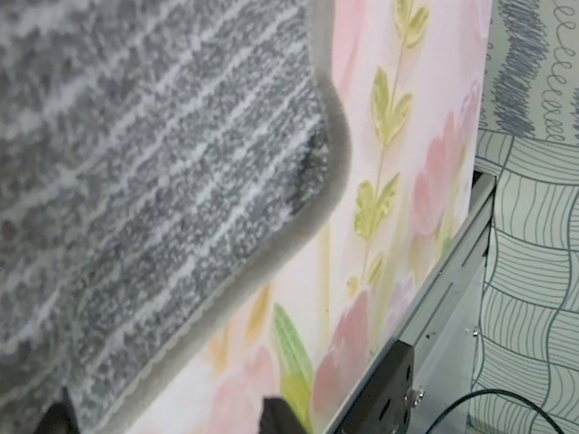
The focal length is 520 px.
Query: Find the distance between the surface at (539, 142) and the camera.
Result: The camera is 479 mm from the surface at (539, 142).
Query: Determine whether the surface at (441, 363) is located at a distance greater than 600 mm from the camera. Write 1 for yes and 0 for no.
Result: 0
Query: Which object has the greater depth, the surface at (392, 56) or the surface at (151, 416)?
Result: The surface at (392, 56), I'd say.
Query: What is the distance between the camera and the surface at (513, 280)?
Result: 549 mm or so.
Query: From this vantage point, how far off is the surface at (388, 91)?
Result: Roughly 255 mm.
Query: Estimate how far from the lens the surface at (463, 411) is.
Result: I'd say 597 mm.
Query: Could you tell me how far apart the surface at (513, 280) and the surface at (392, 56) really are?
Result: 355 mm or so.
